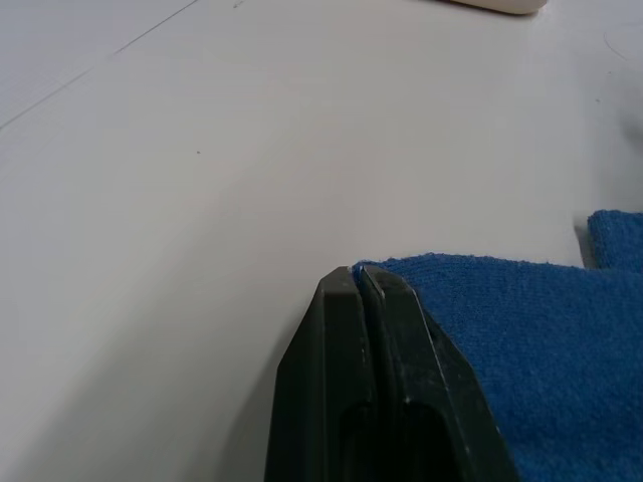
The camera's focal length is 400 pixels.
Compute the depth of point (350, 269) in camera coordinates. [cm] Maybe 8.8 cm.
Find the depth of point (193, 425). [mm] It's 93 mm away.
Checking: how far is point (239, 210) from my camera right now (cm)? Close to 13.9 cm.
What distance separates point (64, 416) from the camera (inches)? 3.7 in.
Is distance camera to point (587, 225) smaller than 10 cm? No.
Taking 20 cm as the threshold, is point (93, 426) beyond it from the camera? No.
